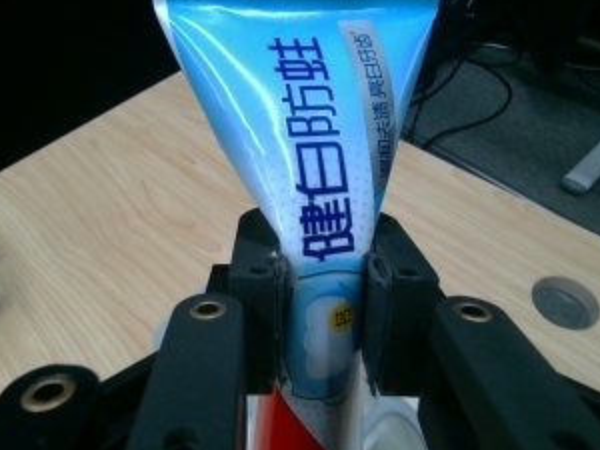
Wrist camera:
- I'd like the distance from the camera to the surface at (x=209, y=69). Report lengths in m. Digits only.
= 0.087
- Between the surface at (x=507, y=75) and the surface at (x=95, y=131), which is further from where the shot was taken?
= surface at (x=507, y=75)
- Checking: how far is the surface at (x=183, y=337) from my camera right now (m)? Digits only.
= 0.065
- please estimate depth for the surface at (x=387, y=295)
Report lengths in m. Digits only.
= 0.077
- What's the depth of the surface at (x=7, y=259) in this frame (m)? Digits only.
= 0.417
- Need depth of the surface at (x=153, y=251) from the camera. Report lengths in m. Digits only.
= 0.413
